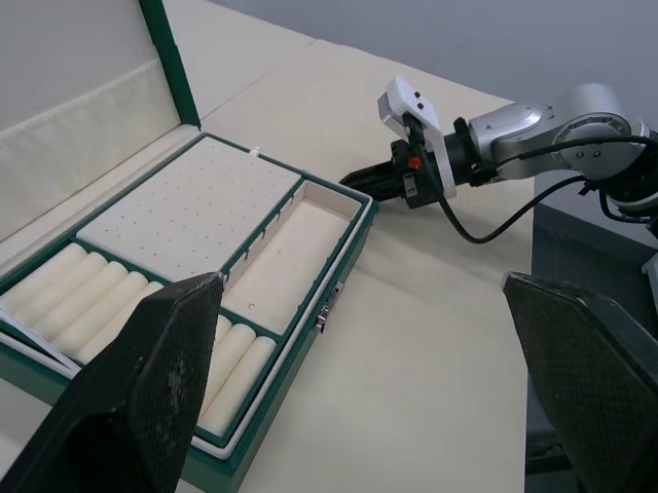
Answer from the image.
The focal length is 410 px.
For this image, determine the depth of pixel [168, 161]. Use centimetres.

It's roughly 31.4 centimetres from the lens.

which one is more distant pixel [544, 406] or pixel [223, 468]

Pixel [223, 468], by depth.

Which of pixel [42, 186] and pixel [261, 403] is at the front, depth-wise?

Pixel [261, 403].

